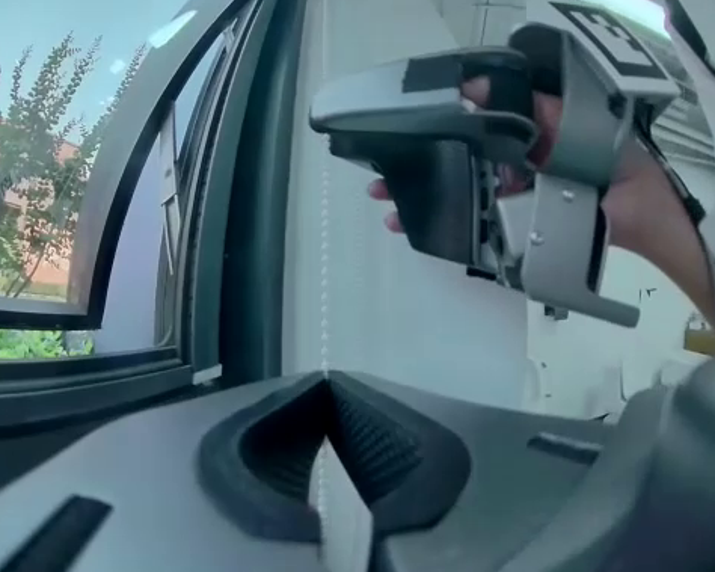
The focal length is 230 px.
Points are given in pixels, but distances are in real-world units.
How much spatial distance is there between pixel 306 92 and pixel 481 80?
25.3 centimetres

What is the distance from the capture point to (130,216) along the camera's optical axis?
225 mm

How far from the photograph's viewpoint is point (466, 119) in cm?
9.3

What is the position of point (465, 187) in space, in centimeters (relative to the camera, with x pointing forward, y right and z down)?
(12.4, 6.5, -5.6)

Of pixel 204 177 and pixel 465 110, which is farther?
pixel 204 177

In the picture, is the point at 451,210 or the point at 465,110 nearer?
the point at 465,110

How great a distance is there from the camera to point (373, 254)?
0.690 ft

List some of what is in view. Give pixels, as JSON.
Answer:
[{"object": "bead chain", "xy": [325, 301]}]

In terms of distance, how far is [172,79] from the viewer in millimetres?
189

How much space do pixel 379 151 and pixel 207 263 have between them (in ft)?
0.51

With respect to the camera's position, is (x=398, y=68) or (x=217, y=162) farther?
(x=217, y=162)

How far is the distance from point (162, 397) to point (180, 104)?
390 mm

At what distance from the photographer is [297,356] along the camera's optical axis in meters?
0.22

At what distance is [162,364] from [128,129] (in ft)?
1.10

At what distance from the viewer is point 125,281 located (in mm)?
222

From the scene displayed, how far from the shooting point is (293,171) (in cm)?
23.2

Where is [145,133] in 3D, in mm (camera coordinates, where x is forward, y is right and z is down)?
(192, -292, -211)

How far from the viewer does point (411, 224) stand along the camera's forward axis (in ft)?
0.45
